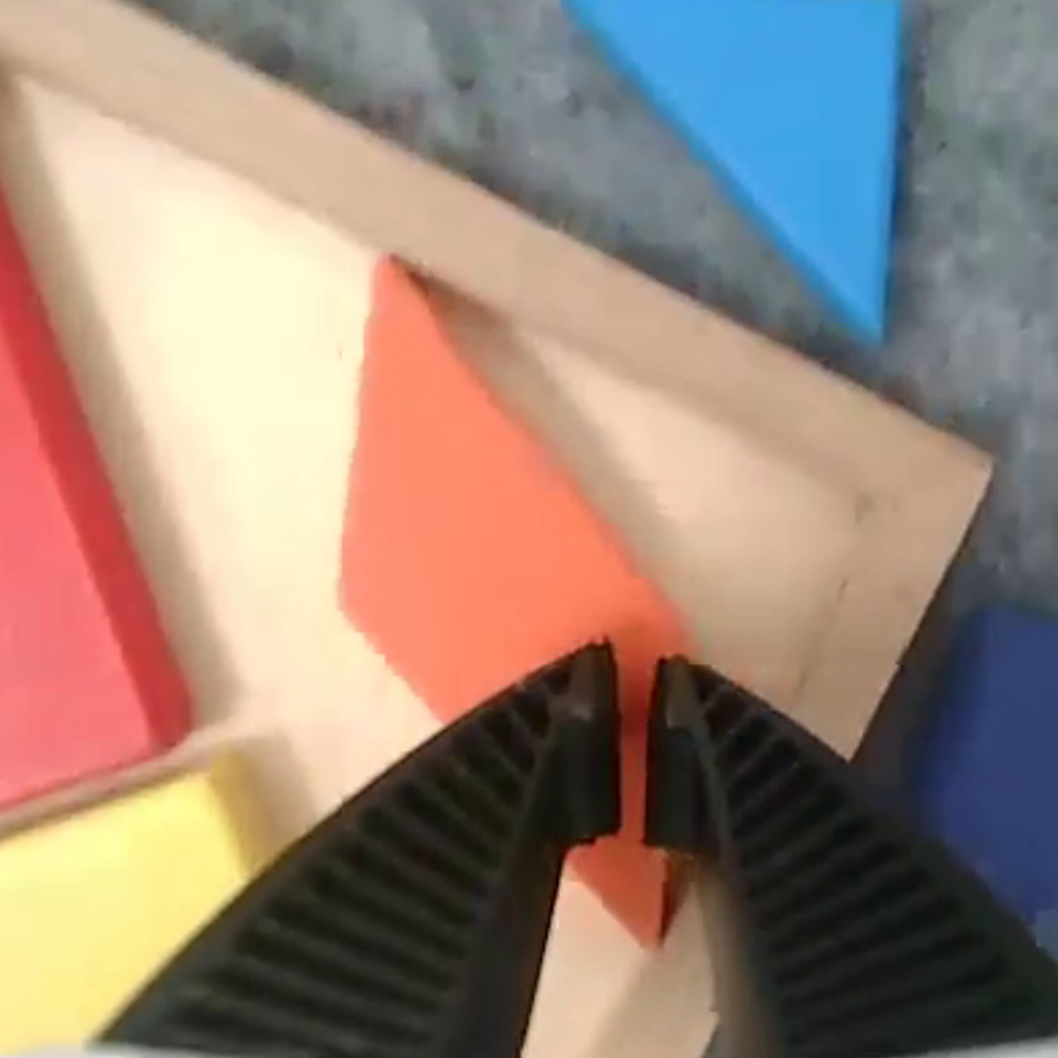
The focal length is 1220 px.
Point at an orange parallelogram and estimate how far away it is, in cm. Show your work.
Pixel: (486, 557)
Edges: (413, 685), (611, 530)
Size in pixels = sqrt((611 - 413)^2 + (685 - 530)^2) = 251 px
True size ≈ 2.7 cm
Depth = focal length * true size / size in pixels = 1220 * 2.7 / 251 = 13.1 cm
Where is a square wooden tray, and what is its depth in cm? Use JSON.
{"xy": [907, 492], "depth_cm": 12.6}
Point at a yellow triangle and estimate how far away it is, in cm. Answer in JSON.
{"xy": [12, 926], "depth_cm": 12.4}
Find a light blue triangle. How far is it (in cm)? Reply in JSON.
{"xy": [755, 82], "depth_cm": 12.1}
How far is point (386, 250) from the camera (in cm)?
12.3
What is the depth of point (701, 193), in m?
0.130
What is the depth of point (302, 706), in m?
0.129
